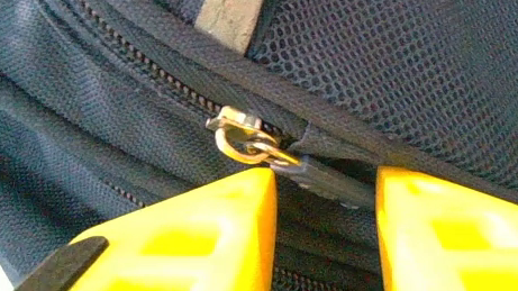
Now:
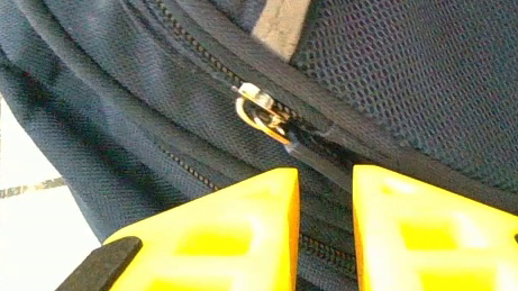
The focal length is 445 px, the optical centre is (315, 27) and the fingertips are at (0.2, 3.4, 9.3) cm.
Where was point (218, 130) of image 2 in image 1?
[176, 157]
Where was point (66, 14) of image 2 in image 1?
out of view
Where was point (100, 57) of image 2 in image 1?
[26, 82]
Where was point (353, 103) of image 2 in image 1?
[329, 98]
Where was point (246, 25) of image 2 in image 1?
[187, 14]
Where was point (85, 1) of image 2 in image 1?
[2, 17]
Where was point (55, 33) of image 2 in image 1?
out of view
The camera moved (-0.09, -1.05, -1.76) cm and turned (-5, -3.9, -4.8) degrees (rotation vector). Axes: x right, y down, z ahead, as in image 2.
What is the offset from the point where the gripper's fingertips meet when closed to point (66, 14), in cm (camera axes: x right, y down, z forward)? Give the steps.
In image 1: out of view, so can't triangulate
Estimated depth ≈ 10.6 cm
Right of the camera = (x - centre x) × depth / focal length = (66 - 315) × 10.6 / 445 = -5.9 cm
Down from the camera = (y - centre y) × depth / focal length = (14 - 27) × 10.6 / 445 = -0.3 cm
Offset = (right, down, depth) - fingertips = (-5.9, -0.3, 10.6) - (0.2, 3.4, 9.3) = (-6.1, -3.7, 1.3) cm
Is that point where the fingertips would close? no
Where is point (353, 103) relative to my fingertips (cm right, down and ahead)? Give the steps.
In image 1: (329, 98)
Lens distortion: small
With the camera's turn undone = (329, 98) rotated by (5, 3.9, 4.8) degrees = (355, 61)
Shift in y = 61 - 103 = -42 px
Pixels from centre = 61 - 27 = 34 px
Depth = (focal length × move down - pixels from centre × move ahead) / shift = (445 × (-1.05) - 34 × (-1.76)) / (-42) = (-467.25 - (-59.84)) / (-42) = -407.41 / (-42) = 9.7 cm
Right of the camera = (x - centre x) × depth / focal length = (353 - 315) × 9.7 / 445 = 0.8 cm
Down from the camera = (y - centre y) × depth / focal length = (103 - 27) × 9.7 / 445 = 1.7 cm
Offset = (right, down, depth) - fingertips = (0.8, 1.7, 9.7) - (0.2, 3.4, 9.3) = (0.6, -1.7, 0.4) cm
Is that point where the fingertips would close? maybe
